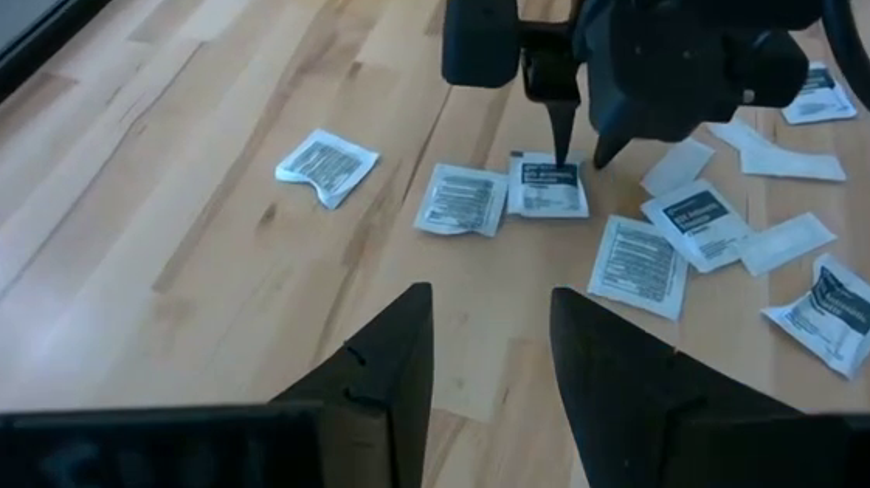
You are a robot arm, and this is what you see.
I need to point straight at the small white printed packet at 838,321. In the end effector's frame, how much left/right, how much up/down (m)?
Right by 0.194 metres; down by 0.085 metres
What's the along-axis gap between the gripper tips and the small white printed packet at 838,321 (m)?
Around 0.133 metres
